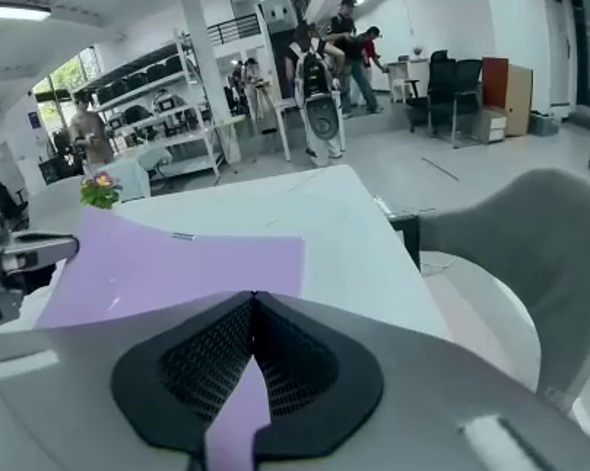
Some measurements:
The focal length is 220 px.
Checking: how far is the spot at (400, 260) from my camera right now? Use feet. 0.9 ft
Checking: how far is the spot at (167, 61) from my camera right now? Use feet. 6.0 ft
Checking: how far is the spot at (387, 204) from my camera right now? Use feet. 5.7 ft
